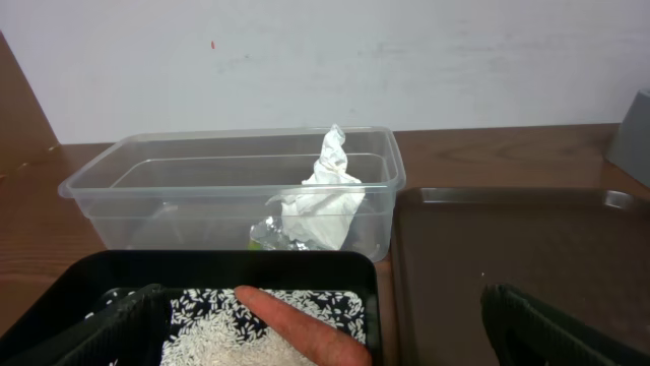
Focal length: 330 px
The distance from the camera to the large brown serving tray at (556,242) is 34 centimetres.
Only counting the approach direction, the black tray at (116,270) is forward of the fingertip plane by 17 centimetres.
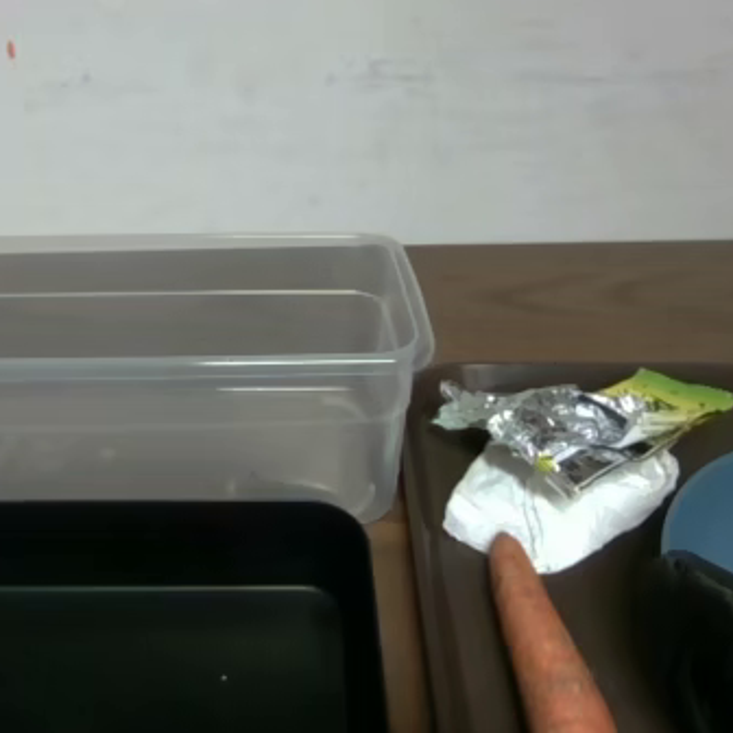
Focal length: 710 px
The distance from the camera to the carrot is 23 centimetres.
